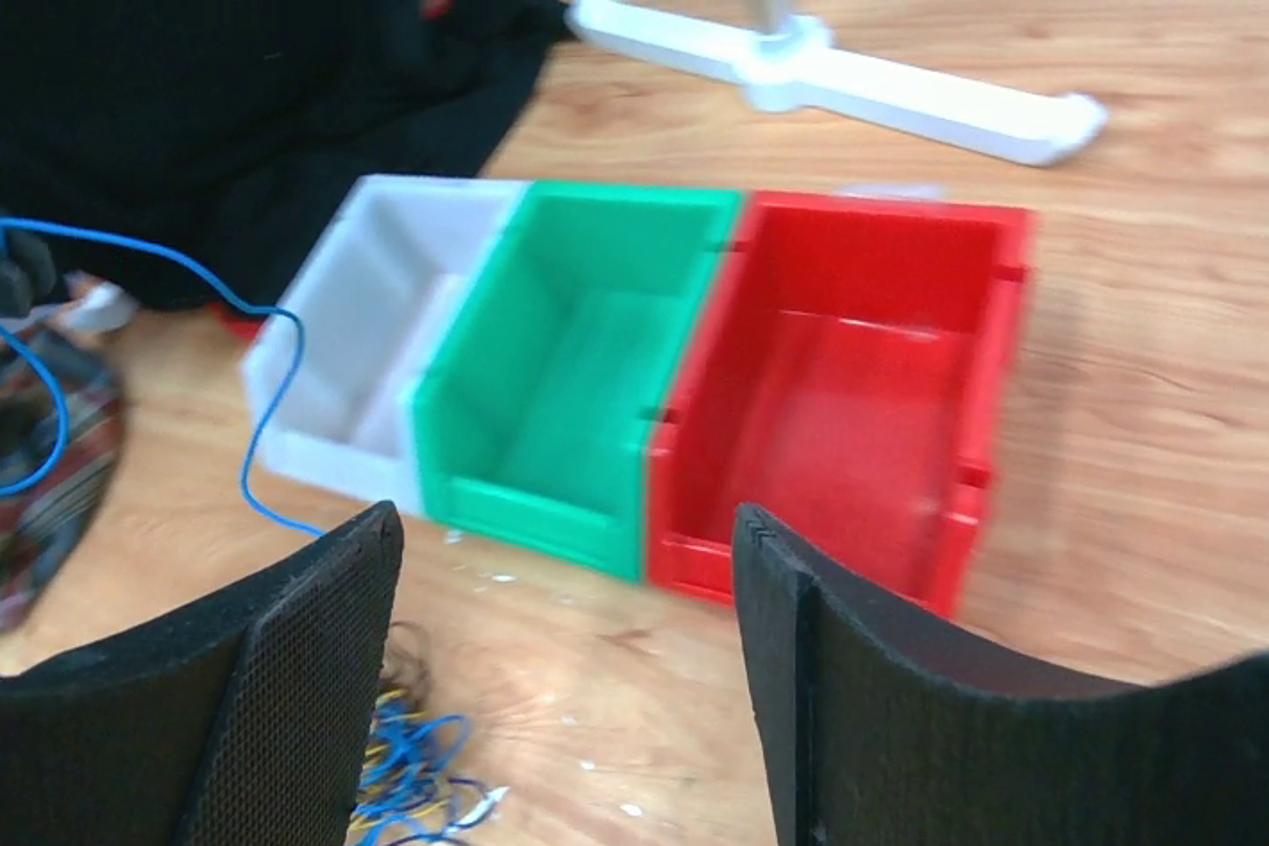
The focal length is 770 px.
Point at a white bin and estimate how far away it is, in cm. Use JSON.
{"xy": [376, 294], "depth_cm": 48.0}
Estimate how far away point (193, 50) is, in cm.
49.4
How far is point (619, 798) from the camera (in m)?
0.319
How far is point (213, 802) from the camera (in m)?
0.075
